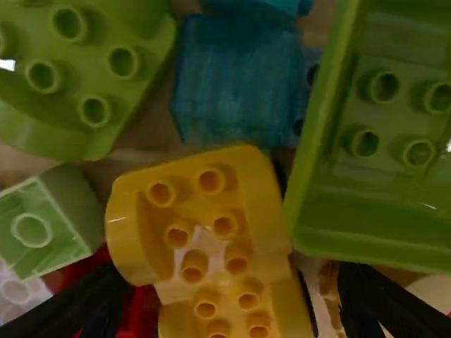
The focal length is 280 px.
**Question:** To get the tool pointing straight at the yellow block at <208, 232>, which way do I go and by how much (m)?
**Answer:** left by 0.007 m; up by 0.021 m

